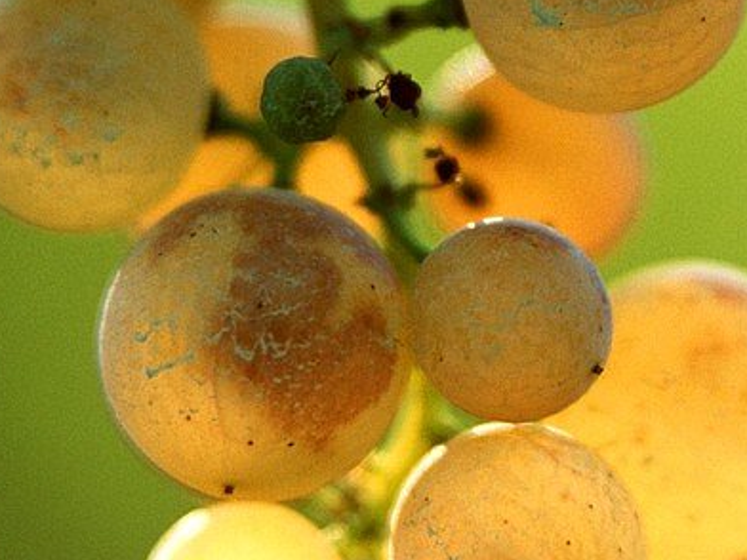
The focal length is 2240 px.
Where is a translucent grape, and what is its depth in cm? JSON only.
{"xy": [252, 343], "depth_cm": 11.1}
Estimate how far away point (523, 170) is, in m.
0.14
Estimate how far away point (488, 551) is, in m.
0.12
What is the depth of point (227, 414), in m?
0.11
